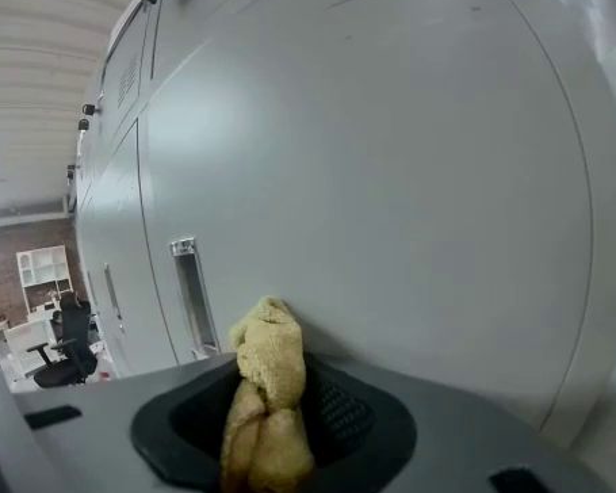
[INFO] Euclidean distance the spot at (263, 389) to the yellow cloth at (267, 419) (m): 0.014
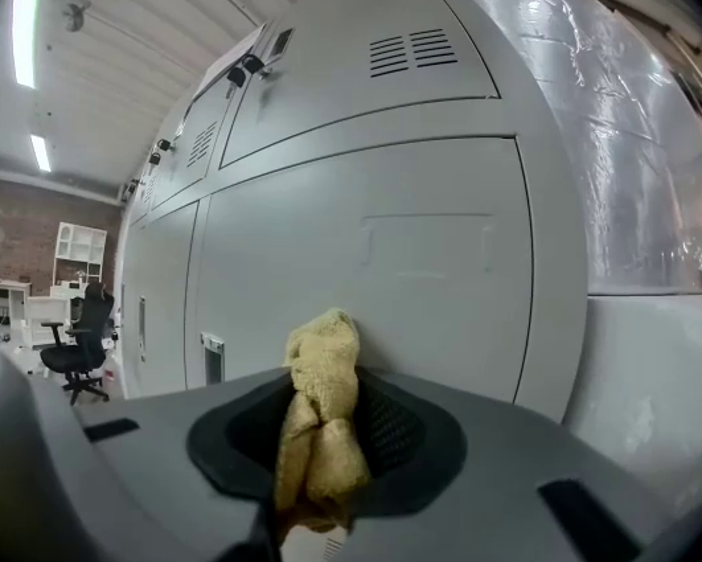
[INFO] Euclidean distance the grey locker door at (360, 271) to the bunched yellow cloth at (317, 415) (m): 0.076
